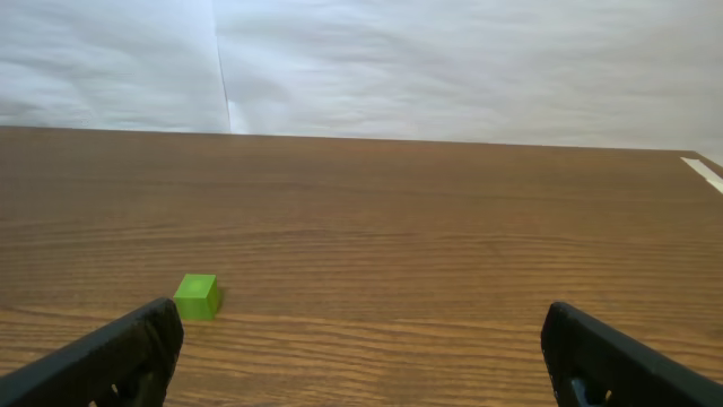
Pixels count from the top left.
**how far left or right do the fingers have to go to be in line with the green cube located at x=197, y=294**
13.4 centimeters to the left.

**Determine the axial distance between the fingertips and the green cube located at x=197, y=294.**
15.2 centimeters.

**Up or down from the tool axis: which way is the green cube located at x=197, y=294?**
Down.

